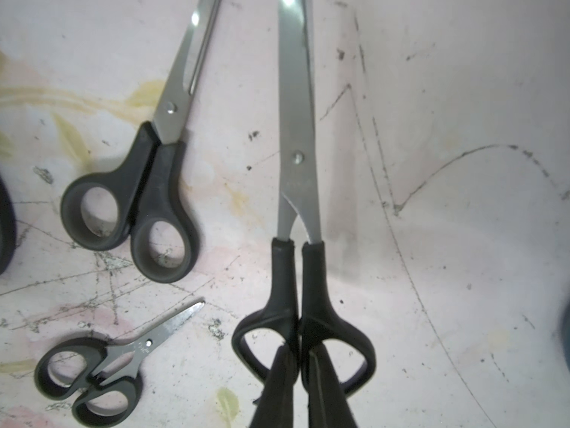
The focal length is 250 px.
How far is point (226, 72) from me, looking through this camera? 10.6cm
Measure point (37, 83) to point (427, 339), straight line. 21.7cm
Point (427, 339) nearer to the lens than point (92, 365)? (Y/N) Y
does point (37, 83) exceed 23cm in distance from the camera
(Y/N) N
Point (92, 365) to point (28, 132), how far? 12.0cm
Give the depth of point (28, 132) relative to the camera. 12.3cm
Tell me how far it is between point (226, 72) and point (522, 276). 16.1cm
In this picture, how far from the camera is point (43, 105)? 11.9cm
